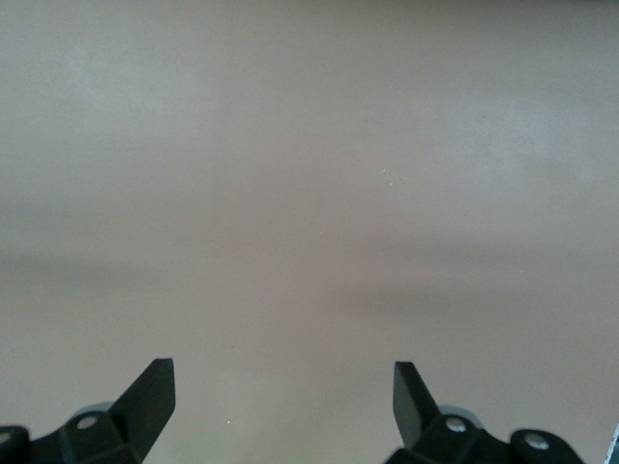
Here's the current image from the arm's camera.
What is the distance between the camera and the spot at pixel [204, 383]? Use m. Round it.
About 0.62 m.
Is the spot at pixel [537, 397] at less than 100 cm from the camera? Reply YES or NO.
YES.
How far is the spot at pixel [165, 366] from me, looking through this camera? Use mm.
I'd say 140 mm.
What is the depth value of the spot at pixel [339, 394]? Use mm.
630 mm from the camera.
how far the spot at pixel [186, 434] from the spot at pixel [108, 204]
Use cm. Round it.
Close to 41 cm.
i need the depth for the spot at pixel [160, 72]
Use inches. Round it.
Somewhere near 20 in.
